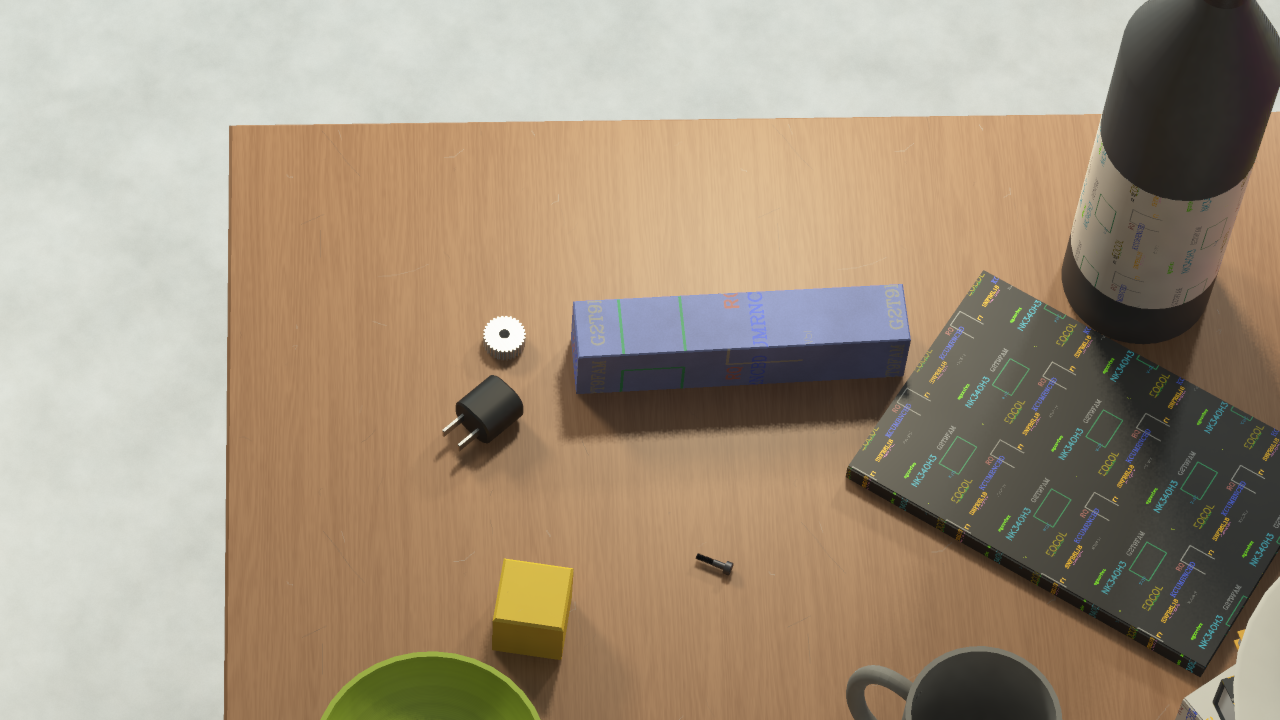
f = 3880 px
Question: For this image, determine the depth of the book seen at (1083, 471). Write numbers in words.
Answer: Two hundred twenty centimetres

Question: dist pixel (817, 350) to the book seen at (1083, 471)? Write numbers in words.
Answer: Seventeen centimetres

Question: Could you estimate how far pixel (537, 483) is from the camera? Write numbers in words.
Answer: Two hundred nineteen centimetres

